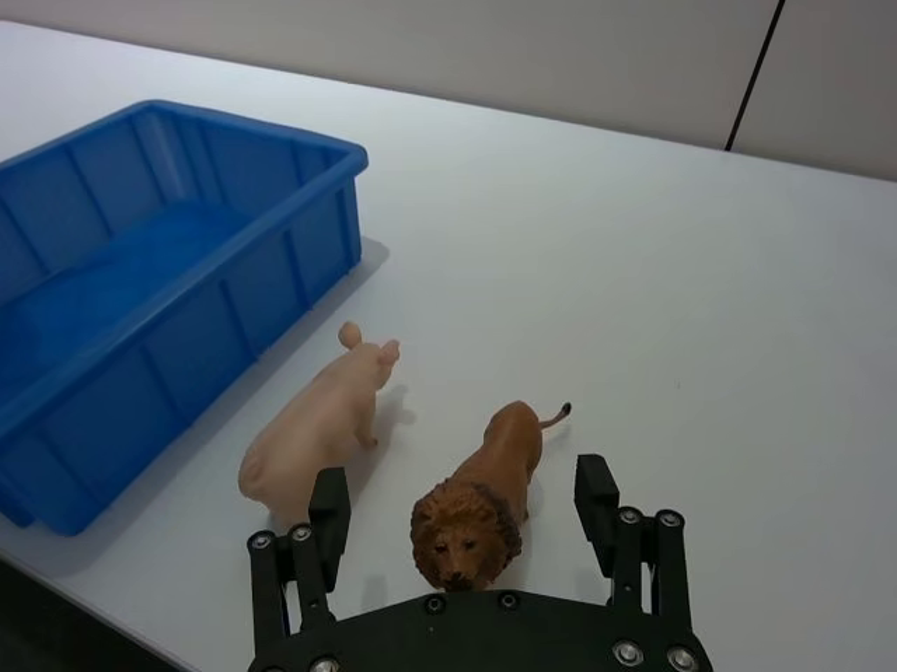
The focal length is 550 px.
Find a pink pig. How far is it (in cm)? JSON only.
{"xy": [316, 436], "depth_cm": 20.8}
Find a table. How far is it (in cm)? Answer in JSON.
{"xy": [631, 280], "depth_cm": 34.3}
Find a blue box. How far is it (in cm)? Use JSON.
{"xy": [84, 380], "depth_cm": 19.4}
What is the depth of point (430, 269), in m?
0.355
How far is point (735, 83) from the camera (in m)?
0.440
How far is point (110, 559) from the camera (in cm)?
21.7
